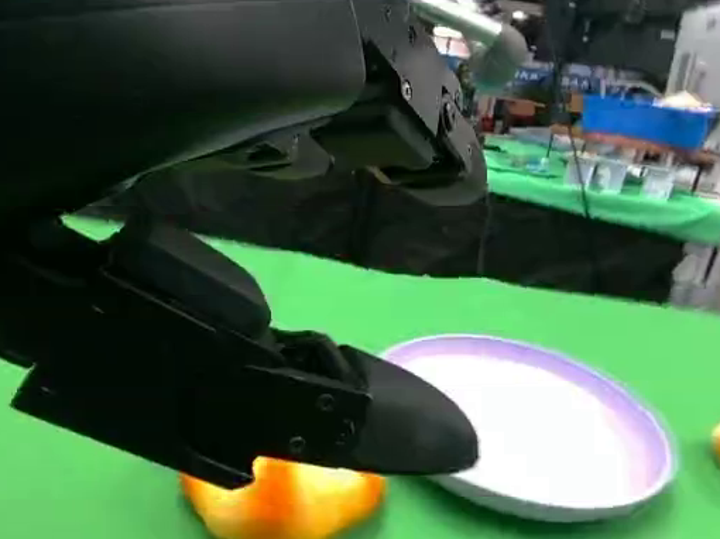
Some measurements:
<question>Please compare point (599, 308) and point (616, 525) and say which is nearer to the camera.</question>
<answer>Point (616, 525).</answer>
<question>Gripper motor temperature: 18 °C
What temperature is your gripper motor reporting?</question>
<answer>My gripper motor is reporting 18 °C.</answer>
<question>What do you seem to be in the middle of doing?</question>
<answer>I seem to be handling objects on a tabletop, perhaps picking up the orange item to put it on the plate.</answer>
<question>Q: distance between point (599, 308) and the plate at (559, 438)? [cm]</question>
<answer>31.8cm.</answer>
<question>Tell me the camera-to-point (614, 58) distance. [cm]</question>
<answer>222.3cm.</answer>
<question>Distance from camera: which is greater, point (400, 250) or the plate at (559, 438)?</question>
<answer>Point (400, 250).</answer>
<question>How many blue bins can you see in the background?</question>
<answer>Just one.</answer>
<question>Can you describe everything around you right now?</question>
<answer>My black gripper is over a bright green surface, with an orange and yellow object beneath it and a round, pale dish with a purple rim beside it. Behind a dark area there is another green-covered table with a blue bin and some clear containers. The background looks like a busy, cluttered indoor space.</answer>
